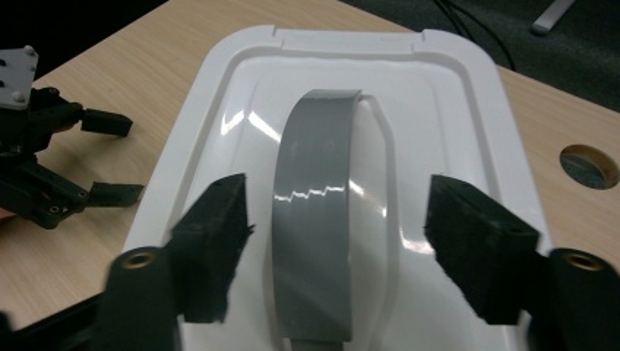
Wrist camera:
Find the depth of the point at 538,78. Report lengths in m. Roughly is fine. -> 1.24 m from the camera.
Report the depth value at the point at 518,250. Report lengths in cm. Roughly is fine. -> About 7 cm.
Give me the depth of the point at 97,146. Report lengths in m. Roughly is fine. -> Approximately 0.33 m.
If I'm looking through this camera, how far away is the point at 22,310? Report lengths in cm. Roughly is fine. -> It's 25 cm away.
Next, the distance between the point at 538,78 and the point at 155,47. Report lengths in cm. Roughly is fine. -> Straight line: 139 cm.
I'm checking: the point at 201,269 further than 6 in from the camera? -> no
